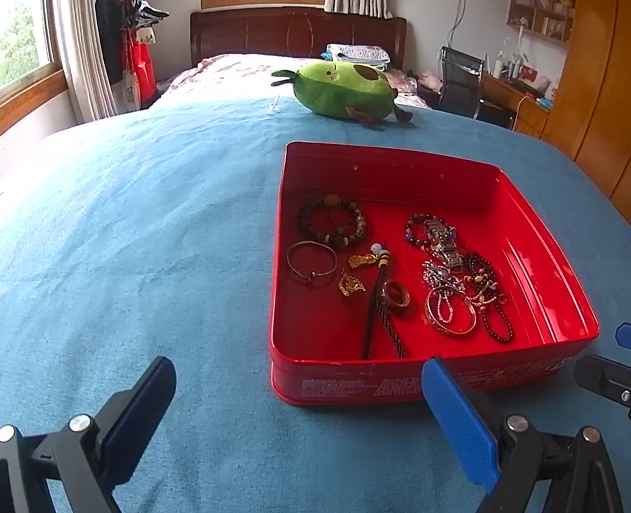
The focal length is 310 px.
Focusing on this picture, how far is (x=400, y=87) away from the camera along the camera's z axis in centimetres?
195.3

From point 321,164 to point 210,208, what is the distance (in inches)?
4.93

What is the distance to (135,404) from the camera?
67 mm

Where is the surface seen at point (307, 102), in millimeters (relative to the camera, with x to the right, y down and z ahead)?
(-11, -272, 494)

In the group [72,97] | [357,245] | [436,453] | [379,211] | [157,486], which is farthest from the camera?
[72,97]

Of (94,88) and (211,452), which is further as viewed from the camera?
(94,88)

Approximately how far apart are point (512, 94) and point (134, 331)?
8.957 feet

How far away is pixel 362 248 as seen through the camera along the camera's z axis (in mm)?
288

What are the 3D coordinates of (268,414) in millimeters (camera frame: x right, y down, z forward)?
(-29, 101, 176)

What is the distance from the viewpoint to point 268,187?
0.343 m

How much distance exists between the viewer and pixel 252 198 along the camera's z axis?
32.8 cm

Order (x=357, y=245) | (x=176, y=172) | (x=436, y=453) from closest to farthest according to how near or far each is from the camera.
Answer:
1. (x=436, y=453)
2. (x=357, y=245)
3. (x=176, y=172)

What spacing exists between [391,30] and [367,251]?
8.937 ft

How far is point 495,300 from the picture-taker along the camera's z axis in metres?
0.250

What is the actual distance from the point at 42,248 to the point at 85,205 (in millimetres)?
85

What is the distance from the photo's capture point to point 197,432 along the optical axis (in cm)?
16.1

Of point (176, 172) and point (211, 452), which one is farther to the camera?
point (176, 172)

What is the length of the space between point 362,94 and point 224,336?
1.460 feet

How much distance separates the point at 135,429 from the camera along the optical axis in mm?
64

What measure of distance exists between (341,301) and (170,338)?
13.7 centimetres

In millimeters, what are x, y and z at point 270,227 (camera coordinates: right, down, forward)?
(-44, -29, 297)

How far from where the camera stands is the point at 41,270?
23.5cm
